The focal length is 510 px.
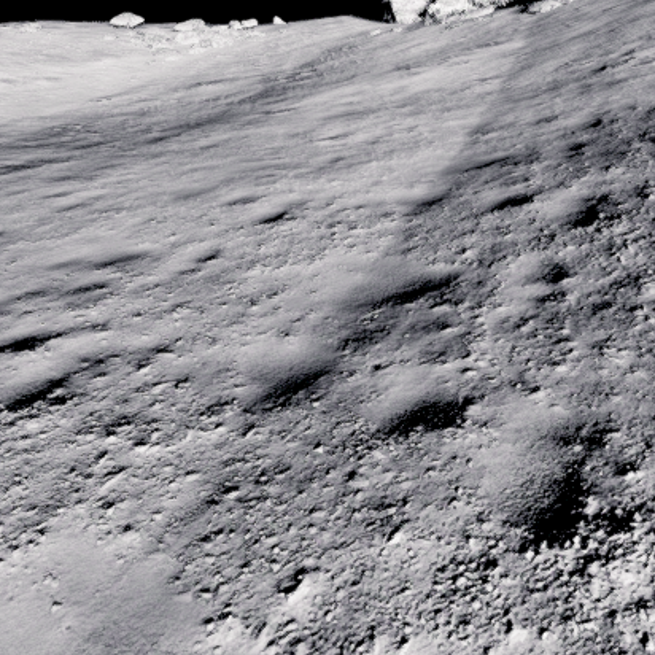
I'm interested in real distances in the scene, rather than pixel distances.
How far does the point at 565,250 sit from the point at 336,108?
33.2ft

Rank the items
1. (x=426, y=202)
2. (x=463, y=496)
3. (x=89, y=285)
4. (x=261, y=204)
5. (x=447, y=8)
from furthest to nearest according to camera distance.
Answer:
(x=447, y=8) > (x=261, y=204) > (x=426, y=202) > (x=89, y=285) > (x=463, y=496)

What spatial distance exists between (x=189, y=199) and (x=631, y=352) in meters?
7.13

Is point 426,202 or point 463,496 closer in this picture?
point 463,496

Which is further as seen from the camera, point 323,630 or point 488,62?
point 488,62

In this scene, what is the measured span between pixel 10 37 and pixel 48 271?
25760 millimetres

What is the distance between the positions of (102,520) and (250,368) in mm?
1678

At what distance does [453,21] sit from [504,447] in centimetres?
2229

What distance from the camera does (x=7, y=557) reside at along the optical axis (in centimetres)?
301

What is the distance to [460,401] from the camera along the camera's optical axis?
3.58m

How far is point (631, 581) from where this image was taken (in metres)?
2.32

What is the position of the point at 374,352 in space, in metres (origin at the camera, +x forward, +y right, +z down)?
(4.35, 0.41, 0.22)

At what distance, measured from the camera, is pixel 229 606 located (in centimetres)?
253

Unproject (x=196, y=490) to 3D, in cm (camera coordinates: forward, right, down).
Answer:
(329, -84, 106)

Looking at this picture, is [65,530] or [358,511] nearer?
[358,511]

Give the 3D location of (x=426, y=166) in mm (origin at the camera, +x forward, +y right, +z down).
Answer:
(8702, 1707, -2733)

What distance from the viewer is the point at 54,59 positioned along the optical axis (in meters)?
24.0

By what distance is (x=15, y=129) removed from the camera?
55.2 feet

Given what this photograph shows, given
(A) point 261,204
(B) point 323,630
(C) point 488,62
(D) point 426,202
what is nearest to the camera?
(B) point 323,630

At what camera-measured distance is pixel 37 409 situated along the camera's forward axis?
4231 millimetres

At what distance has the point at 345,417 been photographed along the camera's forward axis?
3.66 m

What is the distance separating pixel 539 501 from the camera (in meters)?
2.74

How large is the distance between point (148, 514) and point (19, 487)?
40.0 inches
